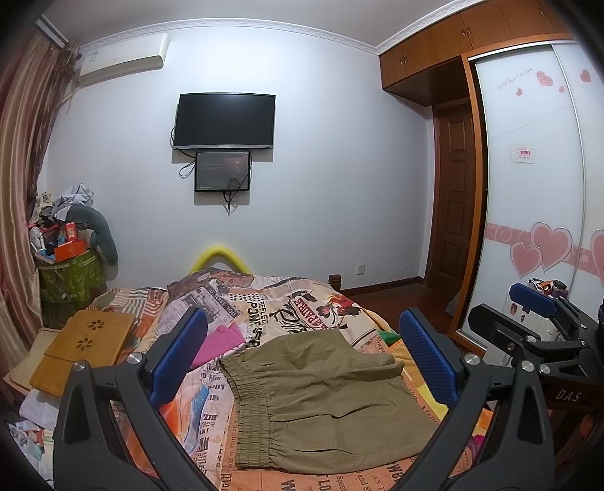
Input: Which has the larger distance to the camera, the olive-khaki pants at (321, 400) or the printed bedspread at (287, 302)?
Output: The printed bedspread.
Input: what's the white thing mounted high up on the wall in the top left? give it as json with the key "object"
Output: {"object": "air conditioner"}
Input: Let me check the distance from the olive-khaki pants at (321, 400) to the point at (444, 296). Give it in millimetres.
Output: 2205 mm.
Input: Next: the point at (444, 296) or the pink cloth at (223, 340), which is closer to the camera?
Output: The pink cloth at (223, 340).
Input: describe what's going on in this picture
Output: two dark gripper jaws with blue pads reach in over a bed with a printed cover, where an olive-khaki garment with an elastic waist is laid out. behind it, a white wall has two black screens and an air conditioner on it. there's a cluttered pile and a curtain on the left, and a white sliding wardrobe with pink hearts on the right.
Input: how about the point at (165, 233), is it farther than 2000 mm from the camera
Reply YES or NO.
Output: NO.
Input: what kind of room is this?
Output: a bedroom
